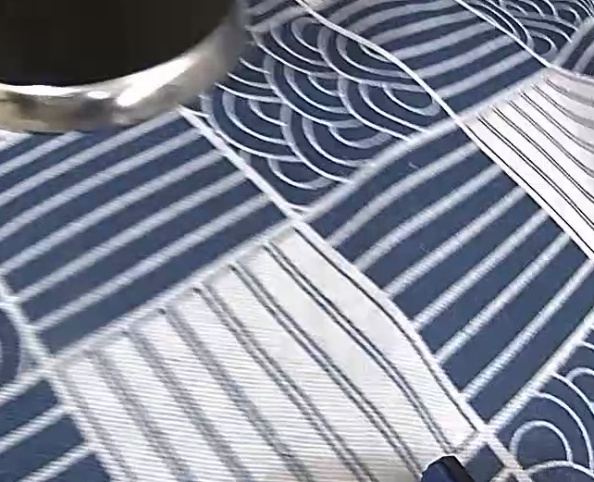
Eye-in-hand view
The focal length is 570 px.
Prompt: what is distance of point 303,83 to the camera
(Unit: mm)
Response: It's 185mm away.

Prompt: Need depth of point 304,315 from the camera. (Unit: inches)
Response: I'd estimate 5.4in.

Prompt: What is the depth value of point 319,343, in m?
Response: That's 0.134m.

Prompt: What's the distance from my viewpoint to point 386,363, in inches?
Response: Maybe 5.3in.

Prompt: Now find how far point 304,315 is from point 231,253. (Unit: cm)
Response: Straight line: 2.4cm.

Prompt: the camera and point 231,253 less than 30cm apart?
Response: Yes

